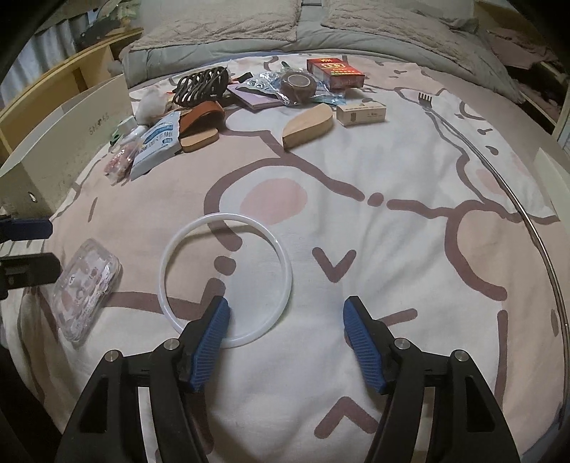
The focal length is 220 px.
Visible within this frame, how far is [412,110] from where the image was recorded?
0.751 ft

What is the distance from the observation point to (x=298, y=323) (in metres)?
0.103

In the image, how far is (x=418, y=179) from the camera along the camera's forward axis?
154 millimetres

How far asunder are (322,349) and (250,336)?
0.035 meters

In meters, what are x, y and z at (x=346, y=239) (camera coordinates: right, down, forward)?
(0.036, -0.003, 0.129)

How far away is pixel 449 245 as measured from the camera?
4.66 inches

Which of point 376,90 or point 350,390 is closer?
point 350,390

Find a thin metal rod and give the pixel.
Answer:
(534, 232)

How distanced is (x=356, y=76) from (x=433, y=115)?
124 mm

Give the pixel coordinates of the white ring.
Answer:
(226,278)

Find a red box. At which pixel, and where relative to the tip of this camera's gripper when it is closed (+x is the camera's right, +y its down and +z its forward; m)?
[335, 71], offset (0.064, -0.273, 0.097)

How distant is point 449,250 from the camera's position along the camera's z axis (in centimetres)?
11.6

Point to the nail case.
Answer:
(85, 285)

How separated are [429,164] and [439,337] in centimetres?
15.5

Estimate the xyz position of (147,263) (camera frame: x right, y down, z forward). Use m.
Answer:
(-0.093, 0.012, 0.126)

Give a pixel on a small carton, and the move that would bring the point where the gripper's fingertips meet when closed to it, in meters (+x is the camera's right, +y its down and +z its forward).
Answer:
[362,112], offset (0.079, -0.178, 0.065)

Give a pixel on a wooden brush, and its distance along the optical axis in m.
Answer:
(310, 124), 0.180 m

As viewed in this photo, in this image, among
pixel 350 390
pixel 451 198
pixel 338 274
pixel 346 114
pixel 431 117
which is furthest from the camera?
pixel 431 117

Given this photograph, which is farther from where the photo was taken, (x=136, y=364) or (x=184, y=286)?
(x=184, y=286)

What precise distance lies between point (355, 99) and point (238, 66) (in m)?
0.315

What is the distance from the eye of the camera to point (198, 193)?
0.515ft

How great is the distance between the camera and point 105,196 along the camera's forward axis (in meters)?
0.175

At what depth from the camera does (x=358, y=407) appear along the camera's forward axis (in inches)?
2.97
